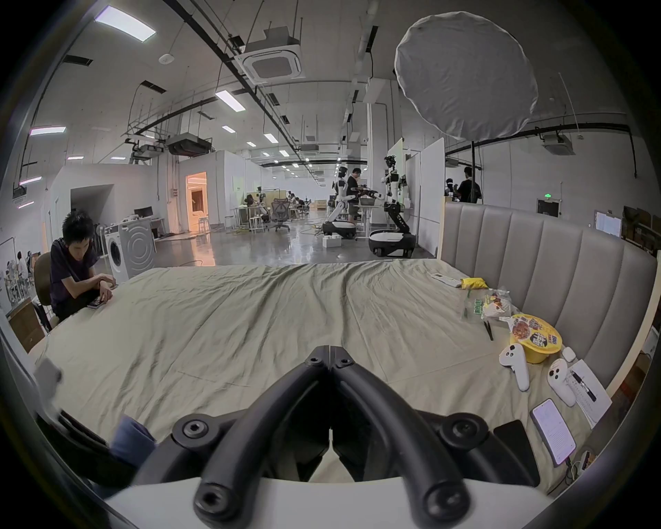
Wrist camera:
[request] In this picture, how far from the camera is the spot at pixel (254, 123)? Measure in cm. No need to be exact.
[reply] The distance between the lens and the spot at pixel (254, 123) is 558 centimeters.
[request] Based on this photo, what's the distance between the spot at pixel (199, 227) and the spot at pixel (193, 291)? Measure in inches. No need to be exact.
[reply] Between the spot at pixel (199, 227) and the spot at pixel (193, 291), the distance is 258 inches.
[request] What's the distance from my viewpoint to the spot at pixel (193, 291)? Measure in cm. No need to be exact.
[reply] The distance between the lens and the spot at pixel (193, 291) is 71 centimeters.
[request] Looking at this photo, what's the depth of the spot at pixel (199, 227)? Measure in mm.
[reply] In this image, the depth of the spot at pixel (199, 227) is roughly 5733 millimeters.
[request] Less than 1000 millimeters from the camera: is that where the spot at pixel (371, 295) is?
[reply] Yes.
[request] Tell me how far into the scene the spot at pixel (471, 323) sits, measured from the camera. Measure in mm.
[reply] The spot at pixel (471, 323) appears at a camera distance of 478 millimeters.
